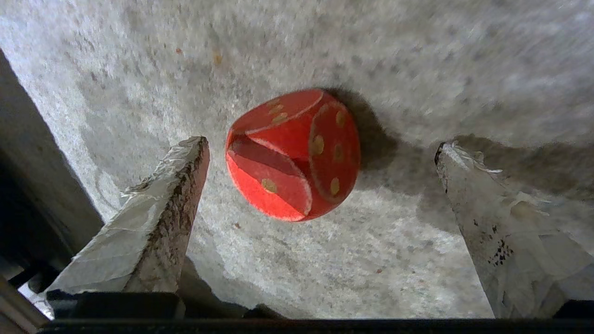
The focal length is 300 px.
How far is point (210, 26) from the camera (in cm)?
16.2
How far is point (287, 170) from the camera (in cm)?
11.3
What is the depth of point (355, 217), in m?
0.191
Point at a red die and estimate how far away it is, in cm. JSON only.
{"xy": [291, 149], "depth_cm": 11.0}
